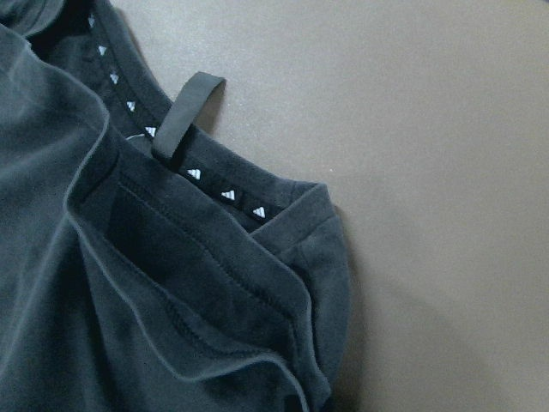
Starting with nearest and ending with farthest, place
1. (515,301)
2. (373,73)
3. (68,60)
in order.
(515,301), (373,73), (68,60)

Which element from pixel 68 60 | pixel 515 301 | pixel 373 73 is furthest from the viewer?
pixel 68 60

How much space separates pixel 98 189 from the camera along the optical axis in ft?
0.593

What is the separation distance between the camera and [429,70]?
19.1cm

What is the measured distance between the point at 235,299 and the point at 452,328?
94 mm

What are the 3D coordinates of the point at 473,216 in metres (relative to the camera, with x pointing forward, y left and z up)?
(0.174, -0.087, -0.005)

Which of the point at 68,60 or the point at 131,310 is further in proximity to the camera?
the point at 68,60

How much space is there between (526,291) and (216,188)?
0.142 meters

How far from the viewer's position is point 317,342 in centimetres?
16.8

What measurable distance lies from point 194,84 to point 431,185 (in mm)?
128

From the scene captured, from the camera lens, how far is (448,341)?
0.167 m

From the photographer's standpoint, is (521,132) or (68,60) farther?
(68,60)

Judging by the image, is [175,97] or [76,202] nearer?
[76,202]

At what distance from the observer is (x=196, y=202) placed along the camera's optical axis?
18.5 centimetres

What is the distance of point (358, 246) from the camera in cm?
18.0

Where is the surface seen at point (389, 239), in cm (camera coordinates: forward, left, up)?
(17.9, -5.1, -1.6)

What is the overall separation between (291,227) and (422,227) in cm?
5.9

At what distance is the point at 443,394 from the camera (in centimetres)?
16.3

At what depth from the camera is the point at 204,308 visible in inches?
7.00

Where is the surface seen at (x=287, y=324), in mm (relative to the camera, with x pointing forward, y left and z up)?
(172, -5, -52)

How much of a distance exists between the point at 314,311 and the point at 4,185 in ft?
0.549

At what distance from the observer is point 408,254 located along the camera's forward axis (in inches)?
6.93

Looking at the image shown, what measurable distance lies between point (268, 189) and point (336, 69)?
0.232ft
